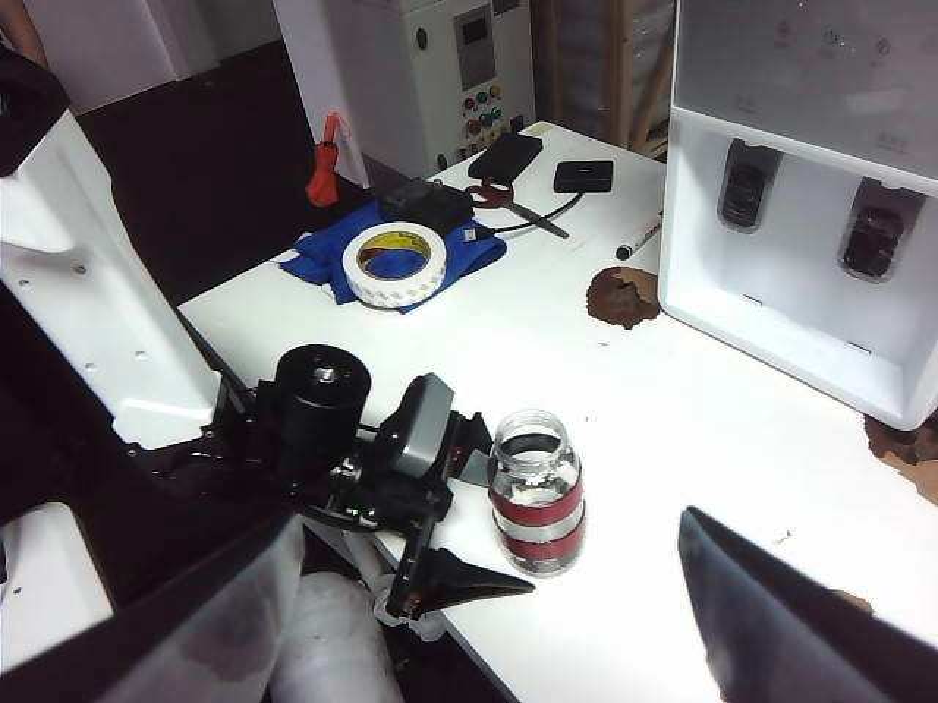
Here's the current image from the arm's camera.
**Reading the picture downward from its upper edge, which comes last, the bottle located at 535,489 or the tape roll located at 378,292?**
the bottle

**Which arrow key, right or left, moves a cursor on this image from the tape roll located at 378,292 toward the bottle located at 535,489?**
right

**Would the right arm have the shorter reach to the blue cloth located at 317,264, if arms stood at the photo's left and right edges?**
no

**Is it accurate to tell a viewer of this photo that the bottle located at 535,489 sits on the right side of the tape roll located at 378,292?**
yes

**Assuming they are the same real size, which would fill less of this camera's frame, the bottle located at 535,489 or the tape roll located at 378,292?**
the tape roll

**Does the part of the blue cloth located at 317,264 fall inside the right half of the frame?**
no

